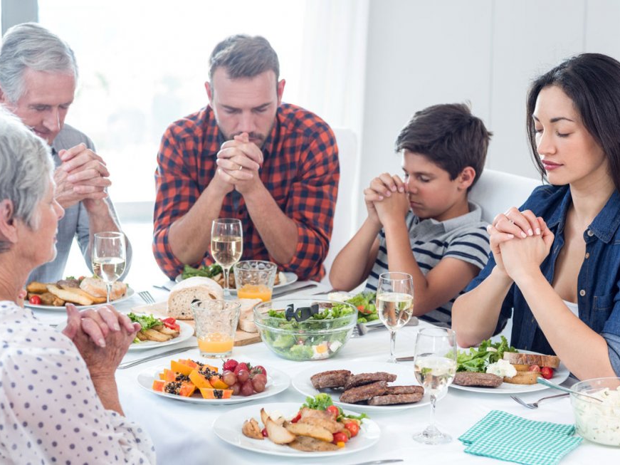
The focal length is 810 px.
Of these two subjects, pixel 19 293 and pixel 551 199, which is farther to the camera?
pixel 551 199

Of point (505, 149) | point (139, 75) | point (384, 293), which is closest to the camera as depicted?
point (384, 293)

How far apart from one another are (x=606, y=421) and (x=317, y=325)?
2.17ft

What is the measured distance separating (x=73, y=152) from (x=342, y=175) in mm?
1208

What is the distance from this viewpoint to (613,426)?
54.5 inches

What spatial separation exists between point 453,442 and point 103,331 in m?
0.66

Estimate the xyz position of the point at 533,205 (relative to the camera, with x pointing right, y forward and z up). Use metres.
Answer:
(0.60, 2.17, 0.07)

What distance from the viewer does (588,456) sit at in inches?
54.0

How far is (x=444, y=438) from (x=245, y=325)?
28.0 inches

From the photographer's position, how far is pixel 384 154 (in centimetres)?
468

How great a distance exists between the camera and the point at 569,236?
2052 mm

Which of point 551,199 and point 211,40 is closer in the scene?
point 551,199

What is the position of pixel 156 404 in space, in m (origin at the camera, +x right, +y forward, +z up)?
(-0.30, 1.58, -0.34)

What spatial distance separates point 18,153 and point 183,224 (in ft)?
4.55

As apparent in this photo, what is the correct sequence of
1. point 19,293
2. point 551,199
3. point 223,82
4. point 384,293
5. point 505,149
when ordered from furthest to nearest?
point 505,149
point 223,82
point 551,199
point 384,293
point 19,293

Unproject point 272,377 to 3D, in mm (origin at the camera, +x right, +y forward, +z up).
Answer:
(-79, 1693, -303)

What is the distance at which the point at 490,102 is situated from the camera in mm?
4822

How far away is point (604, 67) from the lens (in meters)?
1.86

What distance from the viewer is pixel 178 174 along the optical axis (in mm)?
2832

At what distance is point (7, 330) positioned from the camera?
1177 mm

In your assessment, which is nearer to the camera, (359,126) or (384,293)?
(384,293)

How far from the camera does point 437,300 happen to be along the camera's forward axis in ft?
7.85

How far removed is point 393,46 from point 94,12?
5.39ft
